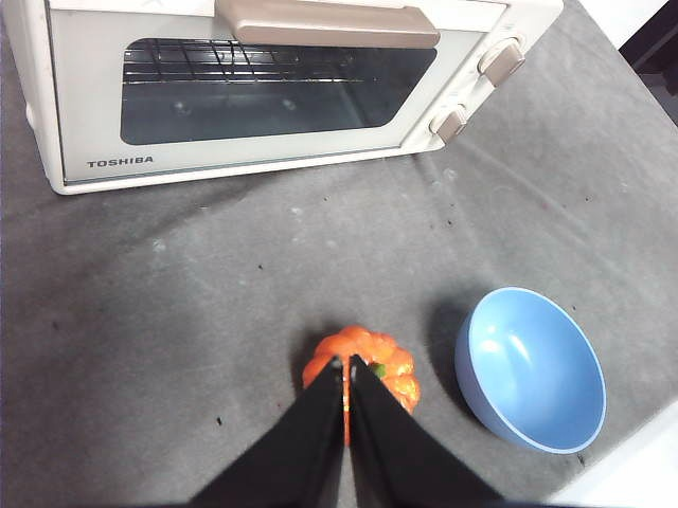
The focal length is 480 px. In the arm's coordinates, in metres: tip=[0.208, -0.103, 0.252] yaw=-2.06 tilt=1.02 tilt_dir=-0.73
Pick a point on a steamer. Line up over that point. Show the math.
Steamer: pixel (277, 86)
Spot straight below the gripper: (217, 504)
Offset right in the picture ≈ -0.003 m
Offset up in the picture ≈ 0.361 m
Picture right, in the arm's axes = (cos(yaw), sin(yaw)) = (cos(-2.06), sin(-2.06)) = (-0.470, -0.883)
Picture up, in the arm's axes = (-sin(yaw), cos(yaw)) = (0.883, -0.470)
Move = offset right × picture right + offset up × picture up = -0.003 × (-0.470, -0.883) + 0.361 × (0.883, -0.470) = (0.320, -0.167) m
New position = tip + move = (0.208, -0.103) + (0.320, -0.167) = (0.528, -0.270) m
Length of the move = √(0.320² + (-0.167)²) = 0.361 m
Lined up before the move (within 0.02 m)? 0.361 ≥ 0.02, so no
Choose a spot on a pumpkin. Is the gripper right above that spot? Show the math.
Pumpkin: pixel (392, 365)
Spot straight below the gripper: (217, 504)
Offset right in the picture ≈ 0.106 m
Offset up in the picture ≈ 0.090 m
Picture right, in the arm's axes = (cos(yaw), sin(yaw)) = (cos(-2.06), sin(-2.06)) = (-0.470, -0.883)
Picture up, in the arm's axes = (-sin(yaw), cos(yaw)) = (0.883, -0.470)
Move = offset right × picture right + offset up × picture up = 0.106 × (-0.470, -0.883) + 0.090 × (0.883, -0.470) = (0.030, -0.136) m
New position = tip + move = (0.208, -0.103) + (0.030, -0.136) = (0.238, -0.239) m
Length of the move = √(0.030² + (-0.136)²) = 0.139 m
Lined up (within 0.02 m)? 0.139 ≥ 0.02, so no
